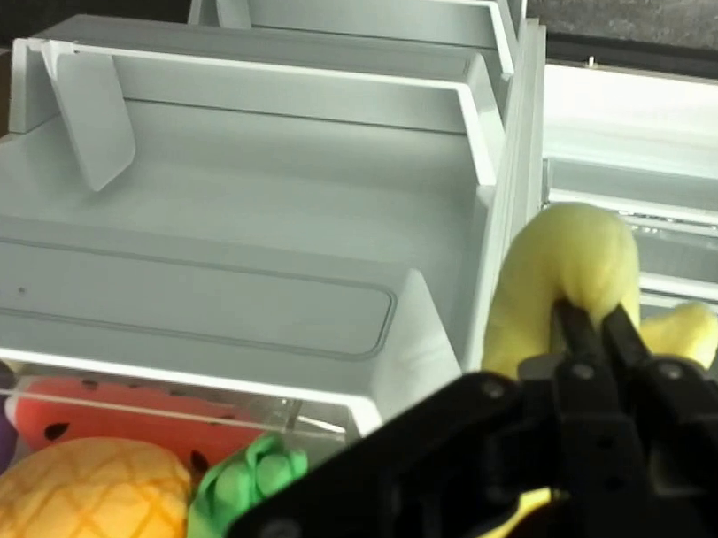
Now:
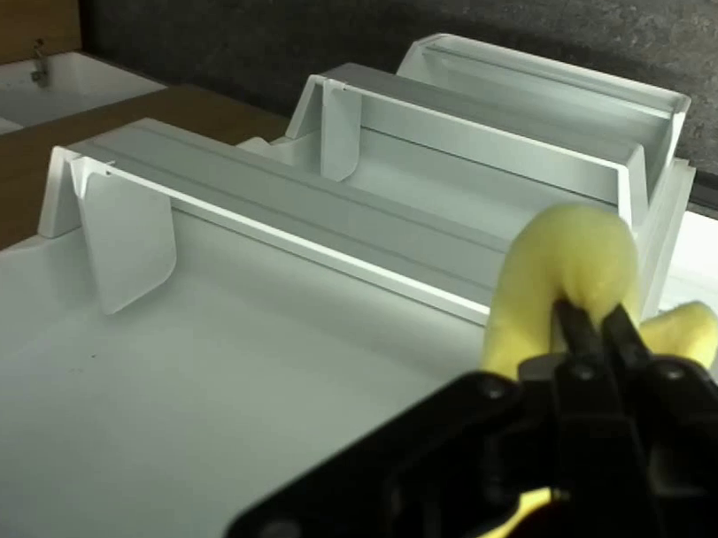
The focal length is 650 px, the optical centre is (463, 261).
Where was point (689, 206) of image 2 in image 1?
[547, 62]
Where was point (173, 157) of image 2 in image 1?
[125, 34]
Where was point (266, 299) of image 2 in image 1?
[224, 161]
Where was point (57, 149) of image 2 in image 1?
[18, 42]
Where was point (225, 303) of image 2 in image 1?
[188, 173]
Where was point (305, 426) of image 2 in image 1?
[295, 237]
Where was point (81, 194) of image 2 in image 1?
[54, 76]
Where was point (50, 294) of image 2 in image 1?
[36, 183]
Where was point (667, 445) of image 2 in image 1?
on the gripper
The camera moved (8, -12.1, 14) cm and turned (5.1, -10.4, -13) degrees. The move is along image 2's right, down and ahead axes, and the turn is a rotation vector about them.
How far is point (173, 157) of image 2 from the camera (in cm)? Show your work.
Same point in image 1: (125, 34)
Lens distortion: small
Without the rotation = (125, 34) rotated by (-5.1, 10.4, 13) degrees = (316, 59)
Shift in x = 316 − 173 = 143 px
Pixels from centre = 316 − 463 = -147 px
Depth = (focal length × move right − pixels from centre × move ahead) / shift = (650 × 8 − (-147) × 14) / 143 = (5200 − (-2058)) / 143 = 7258 / 143 = 50.8 cm
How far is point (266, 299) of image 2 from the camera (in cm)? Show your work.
Same point in image 1: (224, 161)
Lens distortion: small
Without the rotation = (224, 161) rotated by (-5.1, 10.4, 13) degrees = (372, 187)
Shift in y = 187 − 299 = -112 px
Pixels from centre = 187 − 261 = -74 px
Depth = (focal length × move down − pixels from centre × move ahead) / shift = (650 × (-12.1) − (-74) × 14) / (-112) = (-7865 − (-1036)) / (-112) = -6829 / (-112) = 61.0 cm
